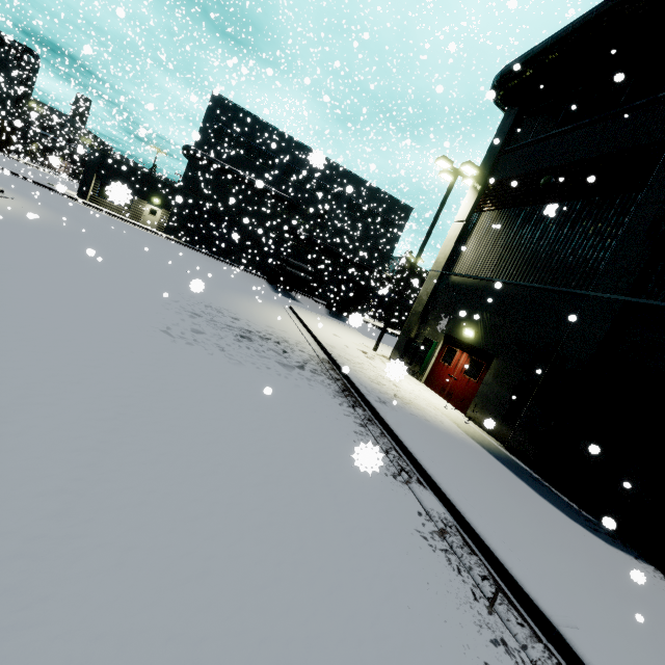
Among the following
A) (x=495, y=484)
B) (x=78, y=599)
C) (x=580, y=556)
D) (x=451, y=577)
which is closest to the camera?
(x=78, y=599)

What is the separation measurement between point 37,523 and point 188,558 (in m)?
1.17

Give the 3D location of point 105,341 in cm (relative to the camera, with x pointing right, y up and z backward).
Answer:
(-410, -16, -600)

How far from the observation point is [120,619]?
220 cm

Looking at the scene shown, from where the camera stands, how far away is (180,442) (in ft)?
13.8

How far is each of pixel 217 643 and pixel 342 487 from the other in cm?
260

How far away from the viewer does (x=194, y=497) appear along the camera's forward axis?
11.3ft

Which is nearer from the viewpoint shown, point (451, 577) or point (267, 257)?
point (451, 577)

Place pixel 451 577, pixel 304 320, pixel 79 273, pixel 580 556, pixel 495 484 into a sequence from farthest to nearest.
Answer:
1. pixel 304 320
2. pixel 79 273
3. pixel 495 484
4. pixel 580 556
5. pixel 451 577

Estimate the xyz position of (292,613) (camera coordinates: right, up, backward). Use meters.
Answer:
(-0.33, -2.30, -2.72)

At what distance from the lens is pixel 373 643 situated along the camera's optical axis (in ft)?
9.07

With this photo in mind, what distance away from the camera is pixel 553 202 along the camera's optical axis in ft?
37.4

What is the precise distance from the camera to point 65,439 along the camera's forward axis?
3459mm

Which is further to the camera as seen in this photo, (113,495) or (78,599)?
(113,495)

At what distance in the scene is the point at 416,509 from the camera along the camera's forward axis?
5016 mm

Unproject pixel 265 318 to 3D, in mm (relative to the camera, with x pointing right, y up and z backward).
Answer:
(-2994, 627, -14852)

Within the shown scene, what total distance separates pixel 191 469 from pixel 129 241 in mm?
20547

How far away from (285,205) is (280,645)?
129 feet

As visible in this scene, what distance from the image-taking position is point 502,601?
12.4 feet

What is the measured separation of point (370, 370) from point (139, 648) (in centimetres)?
1055

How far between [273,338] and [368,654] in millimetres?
9799

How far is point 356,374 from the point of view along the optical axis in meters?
10.7

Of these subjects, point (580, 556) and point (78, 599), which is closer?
point (78, 599)
